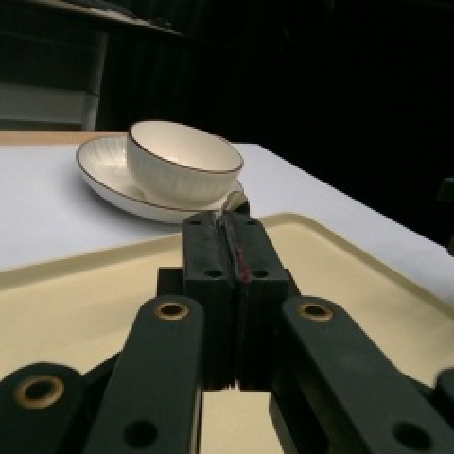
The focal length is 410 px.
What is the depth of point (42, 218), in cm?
35.6
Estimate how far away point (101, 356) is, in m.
0.240
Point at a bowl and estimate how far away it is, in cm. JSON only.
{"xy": [176, 171], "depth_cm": 35.4}
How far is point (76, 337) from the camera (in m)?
0.247
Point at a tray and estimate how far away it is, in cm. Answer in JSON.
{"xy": [48, 311], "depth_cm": 25.9}
